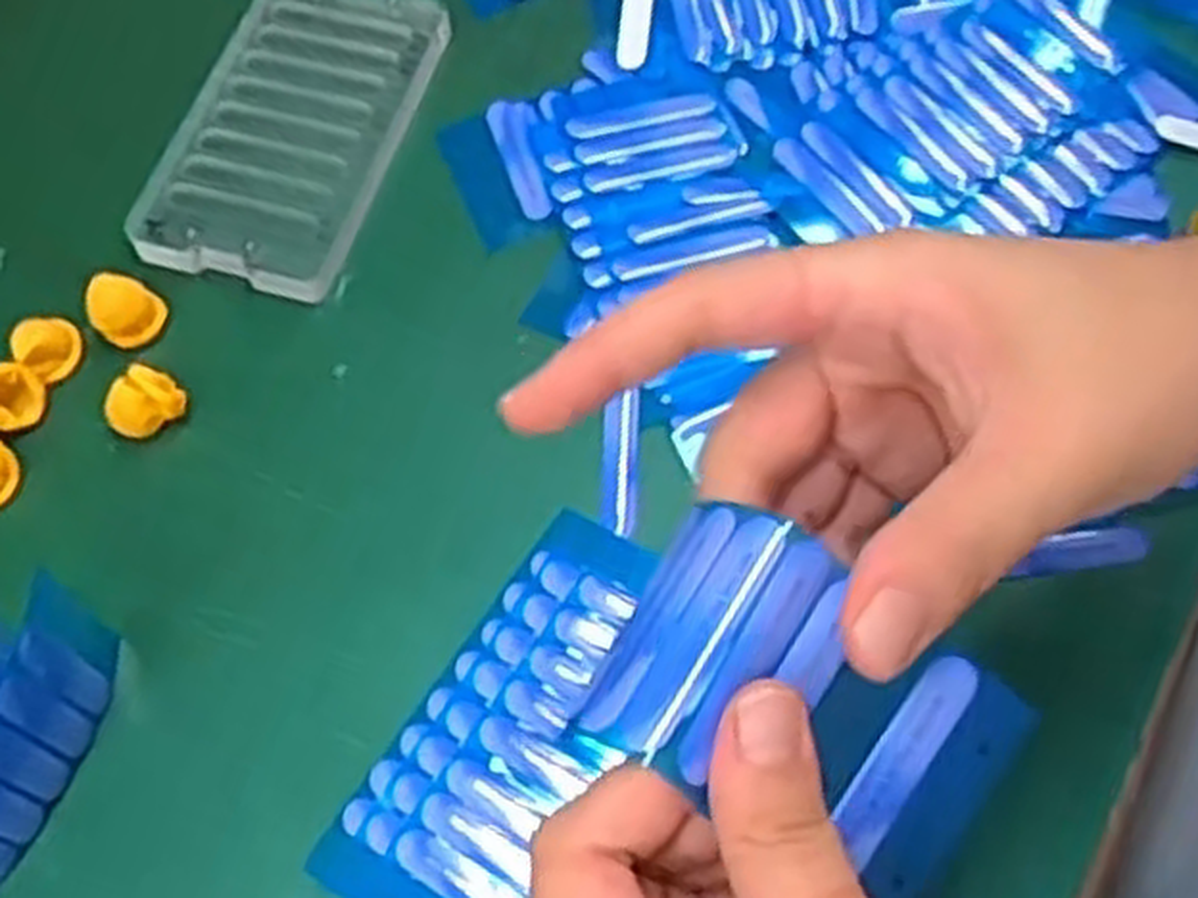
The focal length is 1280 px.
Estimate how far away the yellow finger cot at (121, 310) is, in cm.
39.4
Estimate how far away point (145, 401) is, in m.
0.371
